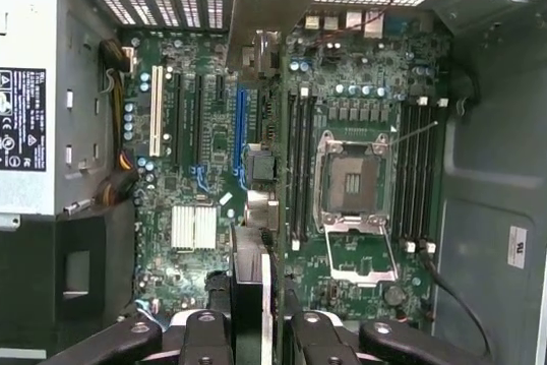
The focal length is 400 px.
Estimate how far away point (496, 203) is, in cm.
32.7
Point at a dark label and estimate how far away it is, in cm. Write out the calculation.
Pixel: (6, 97)
Edges: (6, 68), (6, 170)
Size in the image = 170 - 68 = 102 px
Physical size ≈ 6.4 cm
Distance = focal length * physical size / size in the image = 400 * 6.4 / 102 = 25.1 cm
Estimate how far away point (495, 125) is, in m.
0.33
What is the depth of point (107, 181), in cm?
33.1
